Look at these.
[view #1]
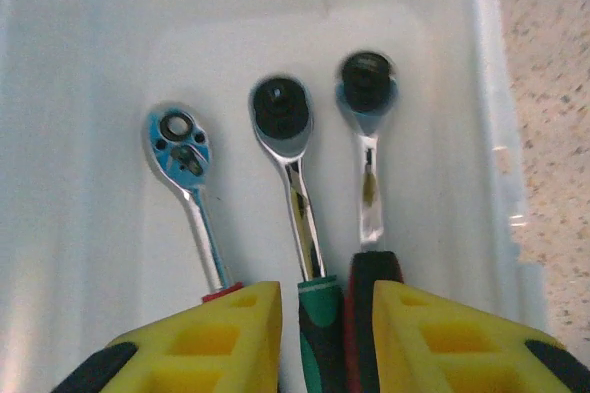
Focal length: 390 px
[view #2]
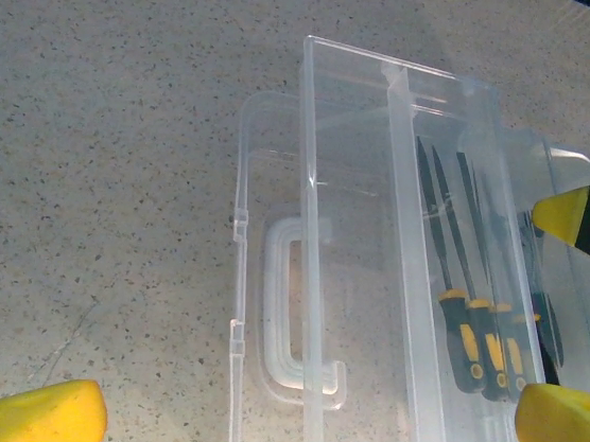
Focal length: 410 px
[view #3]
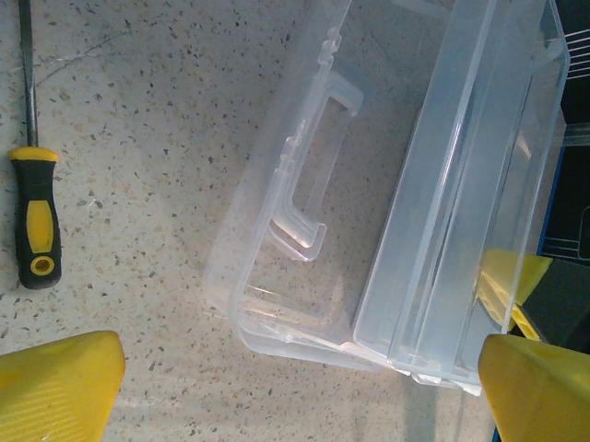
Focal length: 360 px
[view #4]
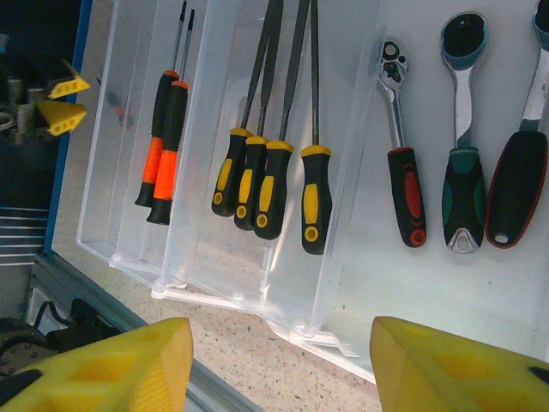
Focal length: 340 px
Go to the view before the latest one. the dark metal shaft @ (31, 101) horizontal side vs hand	Left.
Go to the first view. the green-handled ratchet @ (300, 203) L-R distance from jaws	Left by 1.1cm.
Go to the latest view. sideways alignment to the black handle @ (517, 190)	Right by 13.3cm.
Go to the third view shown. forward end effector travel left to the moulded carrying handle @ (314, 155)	19.0cm.
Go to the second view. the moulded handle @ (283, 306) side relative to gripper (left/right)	Left.
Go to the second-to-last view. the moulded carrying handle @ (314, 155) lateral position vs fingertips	Right by 0.9cm.
